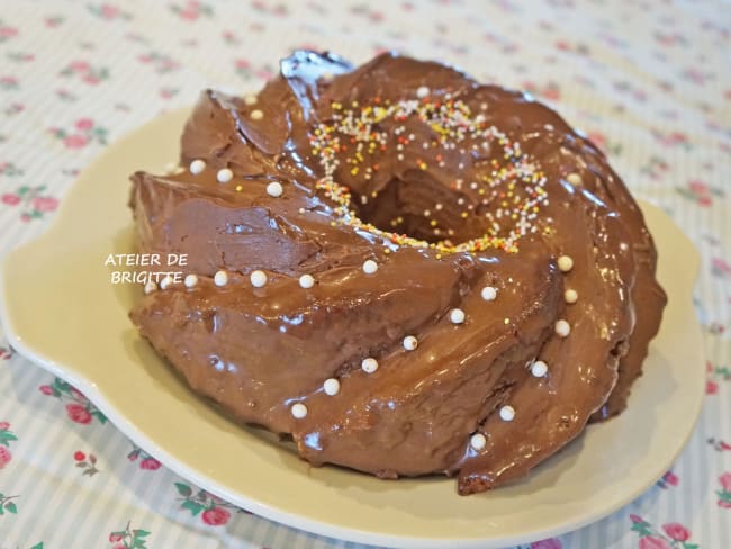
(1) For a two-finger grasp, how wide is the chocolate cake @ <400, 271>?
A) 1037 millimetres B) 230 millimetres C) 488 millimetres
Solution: B
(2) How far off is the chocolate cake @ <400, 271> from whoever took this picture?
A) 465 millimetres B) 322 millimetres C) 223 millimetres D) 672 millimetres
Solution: A
